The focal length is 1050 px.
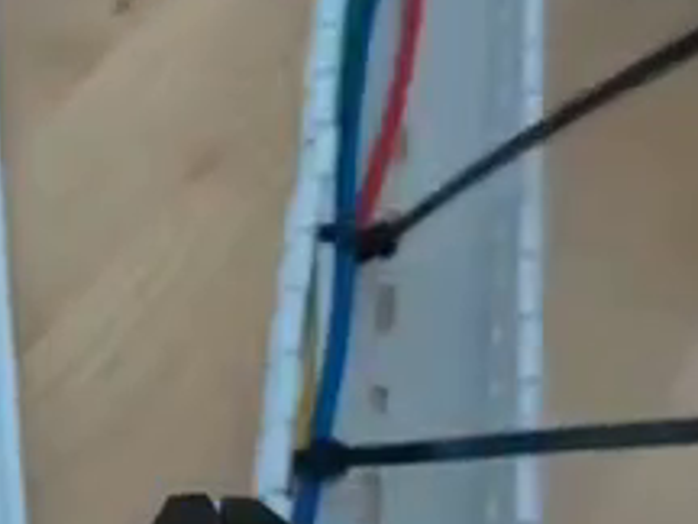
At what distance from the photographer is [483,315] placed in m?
0.267

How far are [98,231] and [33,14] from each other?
78mm

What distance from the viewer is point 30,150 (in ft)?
0.910

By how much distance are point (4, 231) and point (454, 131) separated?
0.400 ft

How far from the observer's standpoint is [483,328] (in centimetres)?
26.5

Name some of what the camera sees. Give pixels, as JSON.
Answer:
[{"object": "cables", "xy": [353, 76]}]

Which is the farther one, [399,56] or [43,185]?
[399,56]

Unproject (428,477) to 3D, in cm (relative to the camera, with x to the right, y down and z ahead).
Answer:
(1.7, 4.9, 24.3)

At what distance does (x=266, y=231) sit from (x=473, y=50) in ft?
0.268

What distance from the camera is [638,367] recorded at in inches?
10.43

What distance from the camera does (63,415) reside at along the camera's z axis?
0.786 feet

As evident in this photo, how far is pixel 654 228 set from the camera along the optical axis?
28.6cm

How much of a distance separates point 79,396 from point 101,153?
72mm

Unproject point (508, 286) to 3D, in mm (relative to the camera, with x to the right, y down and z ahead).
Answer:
(38, 7, 270)

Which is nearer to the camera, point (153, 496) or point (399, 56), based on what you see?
point (153, 496)

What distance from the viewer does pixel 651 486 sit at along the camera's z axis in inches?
9.81

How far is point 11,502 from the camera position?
0.227 m
